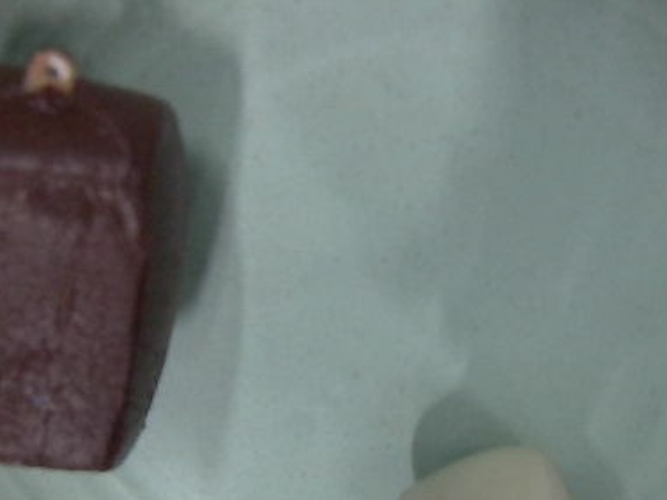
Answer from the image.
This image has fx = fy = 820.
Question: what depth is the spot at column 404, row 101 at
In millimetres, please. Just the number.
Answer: 141

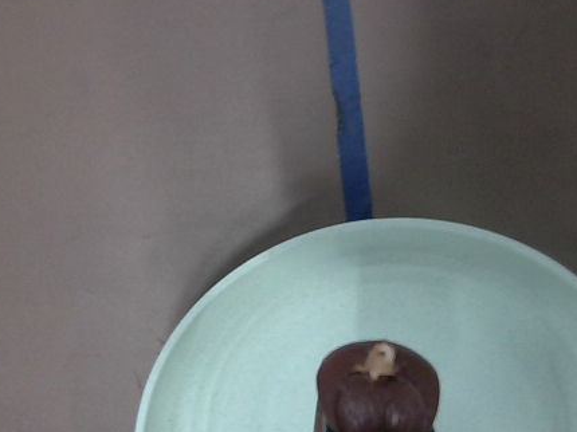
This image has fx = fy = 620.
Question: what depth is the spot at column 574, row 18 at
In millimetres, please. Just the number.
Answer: 211

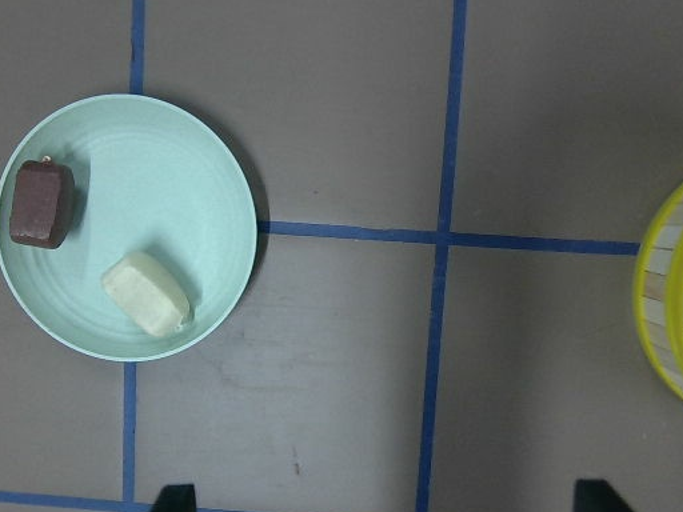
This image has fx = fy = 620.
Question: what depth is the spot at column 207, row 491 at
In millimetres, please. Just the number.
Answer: 500

